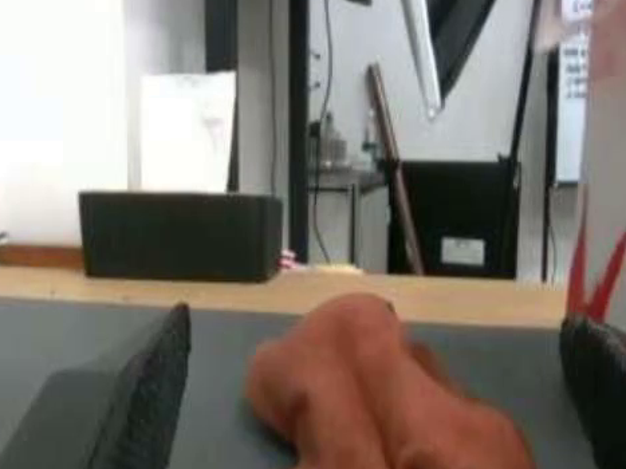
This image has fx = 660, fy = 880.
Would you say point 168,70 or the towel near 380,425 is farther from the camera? Point 168,70.
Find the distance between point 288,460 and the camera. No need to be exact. 1 ft.
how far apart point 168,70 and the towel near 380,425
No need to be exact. 3 ft.
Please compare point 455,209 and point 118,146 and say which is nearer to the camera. Point 118,146.
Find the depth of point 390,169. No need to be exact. 9 ft.
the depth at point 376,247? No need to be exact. 8 ft.
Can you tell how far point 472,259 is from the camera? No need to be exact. 9 ft.
